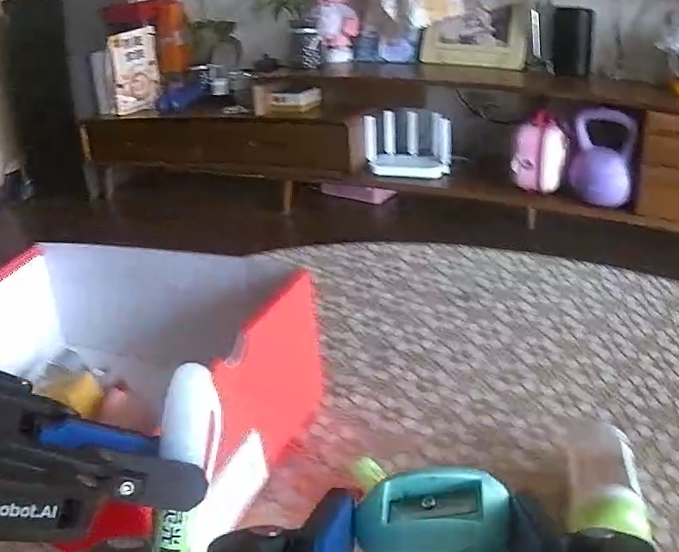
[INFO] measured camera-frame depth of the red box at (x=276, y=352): 16.2 in
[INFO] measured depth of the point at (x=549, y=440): 16.8 in
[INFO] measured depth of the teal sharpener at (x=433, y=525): 4.9 in
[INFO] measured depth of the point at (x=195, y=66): 93.9 in
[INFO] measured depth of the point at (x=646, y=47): 67.9 in
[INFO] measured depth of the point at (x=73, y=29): 89.4 in
